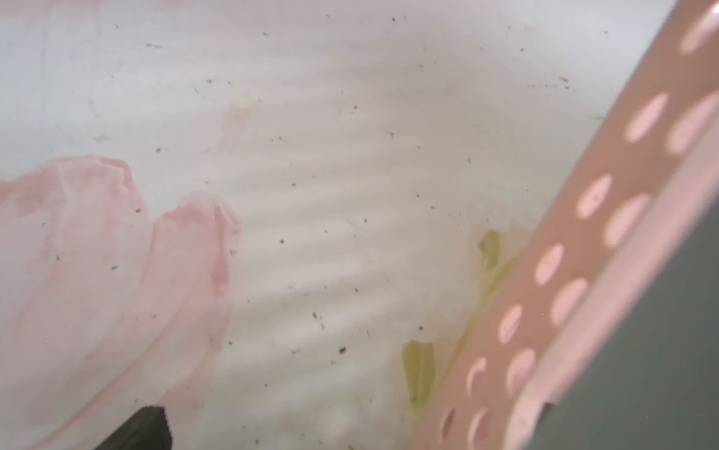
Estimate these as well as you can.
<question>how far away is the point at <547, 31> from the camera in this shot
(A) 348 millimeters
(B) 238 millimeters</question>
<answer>(B) 238 millimeters</answer>
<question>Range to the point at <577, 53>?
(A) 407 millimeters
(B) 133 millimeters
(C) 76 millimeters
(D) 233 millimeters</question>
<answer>(D) 233 millimeters</answer>
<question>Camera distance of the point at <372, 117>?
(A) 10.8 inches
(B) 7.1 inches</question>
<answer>(B) 7.1 inches</answer>
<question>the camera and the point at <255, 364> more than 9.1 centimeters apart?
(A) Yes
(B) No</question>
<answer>(A) Yes</answer>
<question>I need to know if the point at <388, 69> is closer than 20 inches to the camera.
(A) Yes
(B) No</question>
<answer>(A) Yes</answer>
